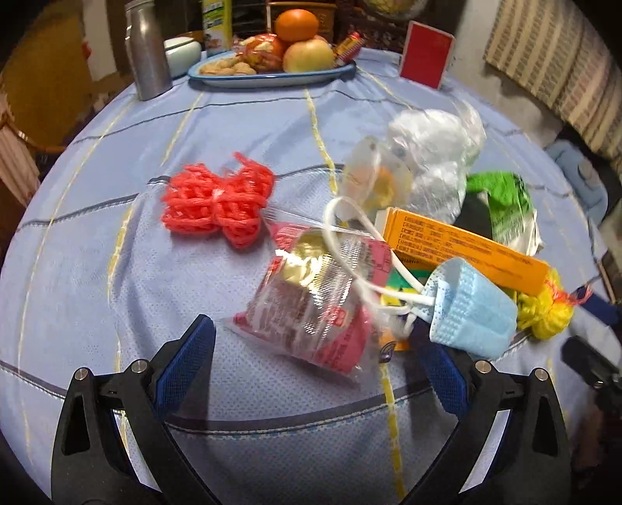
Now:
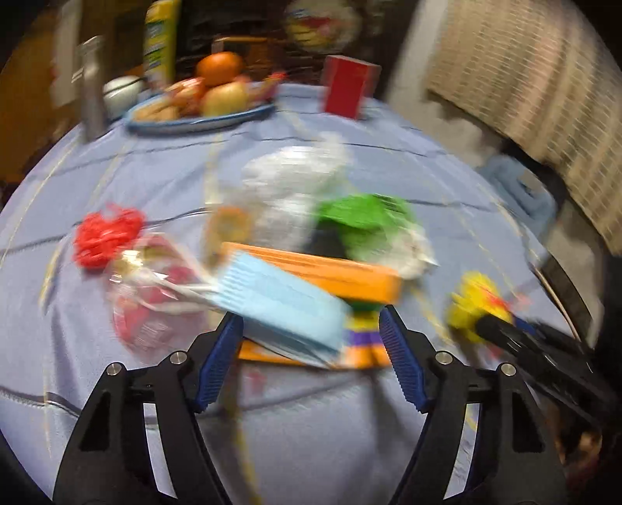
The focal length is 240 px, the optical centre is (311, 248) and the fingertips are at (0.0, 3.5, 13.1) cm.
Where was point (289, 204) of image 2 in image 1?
[442, 171]
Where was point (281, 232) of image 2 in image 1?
[437, 200]
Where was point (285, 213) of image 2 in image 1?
[441, 181]
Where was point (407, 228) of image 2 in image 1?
[531, 210]
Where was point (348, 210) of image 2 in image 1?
[497, 186]
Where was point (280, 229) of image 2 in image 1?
[436, 198]
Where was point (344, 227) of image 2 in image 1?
[494, 203]
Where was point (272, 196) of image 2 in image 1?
[424, 161]
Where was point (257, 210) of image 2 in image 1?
[405, 173]
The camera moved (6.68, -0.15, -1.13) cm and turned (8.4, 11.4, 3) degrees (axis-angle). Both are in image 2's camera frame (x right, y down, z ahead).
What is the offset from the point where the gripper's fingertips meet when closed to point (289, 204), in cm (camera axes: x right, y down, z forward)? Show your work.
Same point in image 1: (442, 171)
Lens distortion: too large to triangulate
Estimated depth ≈ 15.6 cm
Right of the camera = (x - centre x) × depth / focal length = (289 - 311) × 15.6 / 240 = -1.4 cm
Down from the camera = (y - centre y) × depth / focal length = (204 - 248) × 15.6 / 240 = -2.9 cm
From the fingertips = (right, down, depth) - fingertips = (-1.4, -2.9, 15.6) - (0.0, 3.5, 13.1) = (-1.4, -6.4, 2.5) cm
Would closing now pinch that exact spot? no
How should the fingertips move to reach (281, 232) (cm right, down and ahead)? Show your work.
Same point in image 1: (437, 200)
Lens distortion: too large to triangulate
Estimated depth ≈ 15.6 cm
Right of the camera = (x - centre x) × depth / focal length = (281 - 311) × 15.6 / 240 = -1.9 cm
Down from the camera = (y - centre y) × depth / focal length = (232 - 248) × 15.6 / 240 = -1.0 cm
From the fingertips = (right, down, depth) - fingertips = (-1.9, -1.0, 15.6) - (0.0, 3.5, 13.1) = (-1.9, -4.5, 2.5) cm
Would closing now pinch that exact spot? no
